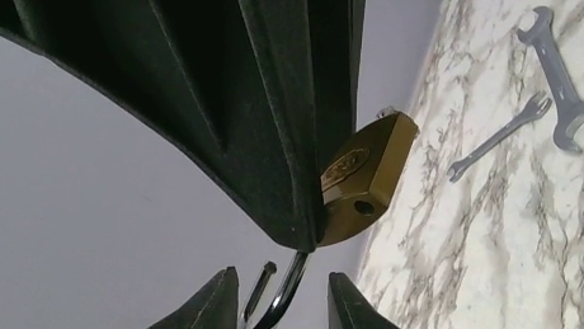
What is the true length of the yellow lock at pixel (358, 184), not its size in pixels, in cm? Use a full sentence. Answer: The longest measurement of the yellow lock at pixel (358, 184) is around 3.8 cm.
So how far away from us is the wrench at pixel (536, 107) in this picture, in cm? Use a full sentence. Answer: The camera is separated from the wrench at pixel (536, 107) by 51.3 cm.
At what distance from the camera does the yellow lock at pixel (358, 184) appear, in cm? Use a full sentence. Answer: In camera coordinates, the yellow lock at pixel (358, 184) has a depth of 12.6 cm.
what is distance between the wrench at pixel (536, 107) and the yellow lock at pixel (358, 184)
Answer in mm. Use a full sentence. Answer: The yellow lock at pixel (358, 184) lies at a distance from the wrench at pixel (536, 107) of about 463 mm.
